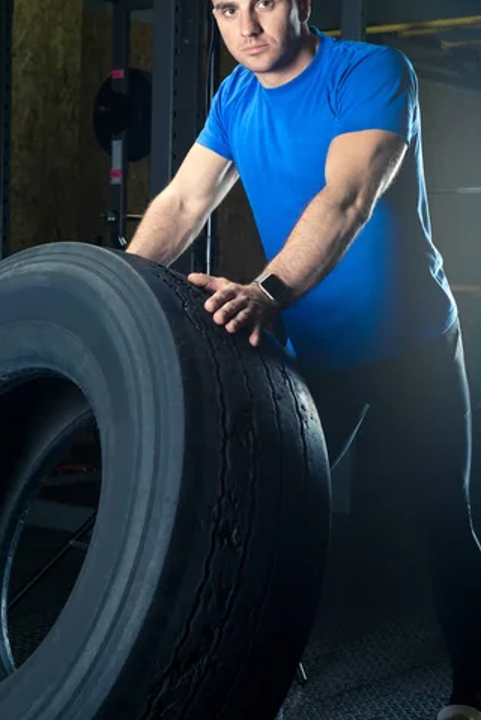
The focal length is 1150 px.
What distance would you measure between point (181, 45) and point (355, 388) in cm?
171

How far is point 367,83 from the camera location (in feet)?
5.41

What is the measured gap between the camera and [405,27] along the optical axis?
459 cm

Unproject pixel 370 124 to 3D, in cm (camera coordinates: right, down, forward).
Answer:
(18, -33, 162)

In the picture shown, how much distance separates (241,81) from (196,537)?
88cm

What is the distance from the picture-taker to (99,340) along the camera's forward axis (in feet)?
4.61

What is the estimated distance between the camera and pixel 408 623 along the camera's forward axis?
2.90 metres

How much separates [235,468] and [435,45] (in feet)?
14.9

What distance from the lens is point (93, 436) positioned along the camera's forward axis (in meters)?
4.97

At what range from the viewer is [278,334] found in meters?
1.90

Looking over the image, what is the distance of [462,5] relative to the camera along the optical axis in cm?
847

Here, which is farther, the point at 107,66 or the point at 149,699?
the point at 107,66

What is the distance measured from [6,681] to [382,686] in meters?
1.22

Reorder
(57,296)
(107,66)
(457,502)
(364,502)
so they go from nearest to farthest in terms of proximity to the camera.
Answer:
(57,296) < (457,502) < (364,502) < (107,66)

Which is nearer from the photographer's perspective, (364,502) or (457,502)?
(457,502)

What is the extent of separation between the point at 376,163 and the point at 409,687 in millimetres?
1272

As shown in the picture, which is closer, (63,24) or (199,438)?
(199,438)

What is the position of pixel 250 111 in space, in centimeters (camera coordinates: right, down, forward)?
(2, -39, 180)

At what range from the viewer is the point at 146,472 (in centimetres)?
128

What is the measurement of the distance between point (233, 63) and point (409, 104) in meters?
4.77

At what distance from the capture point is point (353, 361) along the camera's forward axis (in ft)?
5.89

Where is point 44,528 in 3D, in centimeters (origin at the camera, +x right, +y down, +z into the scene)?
(-65, 56, 382)

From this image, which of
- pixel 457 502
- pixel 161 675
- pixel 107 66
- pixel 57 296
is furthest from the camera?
pixel 107 66
